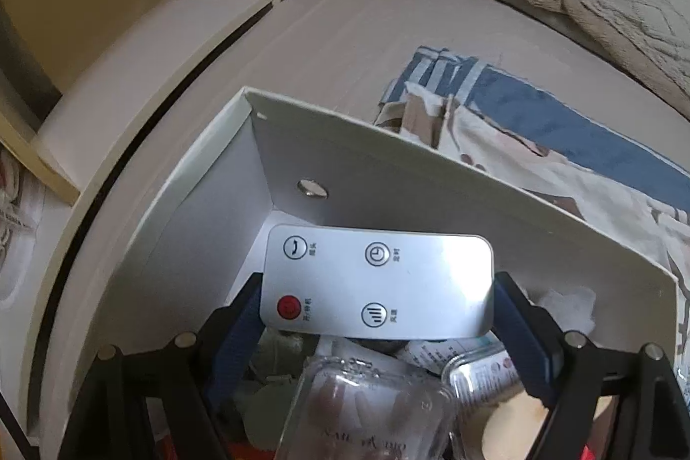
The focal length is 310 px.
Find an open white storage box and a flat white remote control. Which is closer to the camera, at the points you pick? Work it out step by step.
Open white storage box: pixel (460, 198), depth ≈ 13.6 cm
Flat white remote control: pixel (378, 285), depth ≈ 10.3 cm
Comparison: 10.3 < 13.6
Closer: flat white remote control
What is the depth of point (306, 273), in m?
0.104
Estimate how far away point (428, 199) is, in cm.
14.6
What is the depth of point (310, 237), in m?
0.109
